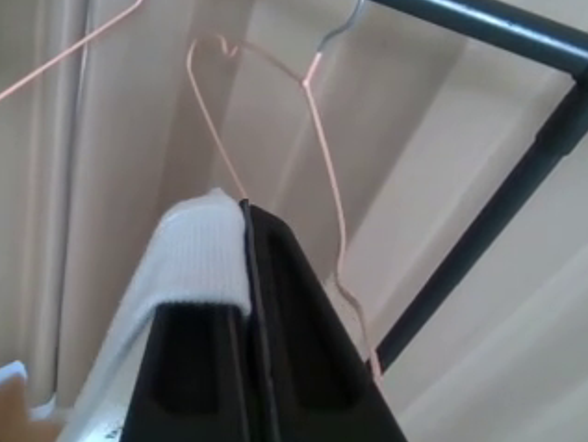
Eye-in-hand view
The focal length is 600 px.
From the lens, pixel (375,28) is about 66.7 centimetres away.
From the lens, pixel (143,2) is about 68.9 centimetres away.
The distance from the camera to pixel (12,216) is 99.1 centimetres.
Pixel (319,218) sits 84.0 centimetres from the camera.
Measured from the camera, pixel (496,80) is 67.3 centimetres away.
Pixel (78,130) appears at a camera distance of 78.5 centimetres.
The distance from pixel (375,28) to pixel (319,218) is 26.7 centimetres.
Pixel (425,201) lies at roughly 78.1 centimetres from the camera.
